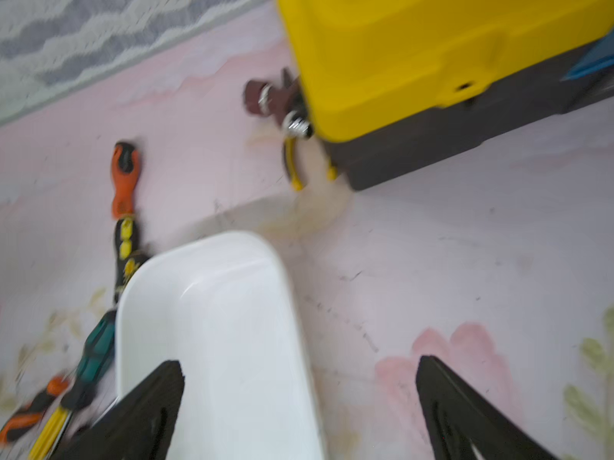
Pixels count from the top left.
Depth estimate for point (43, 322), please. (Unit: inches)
Approximately 13.0 inches.

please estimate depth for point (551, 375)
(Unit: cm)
Approximately 21.3 centimeters.

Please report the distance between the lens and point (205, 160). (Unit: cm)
Approximately 33.1 centimeters.

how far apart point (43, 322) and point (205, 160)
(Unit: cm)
Approximately 29.5 centimeters.

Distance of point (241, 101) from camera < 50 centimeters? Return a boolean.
True

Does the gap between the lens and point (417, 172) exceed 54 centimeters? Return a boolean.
False

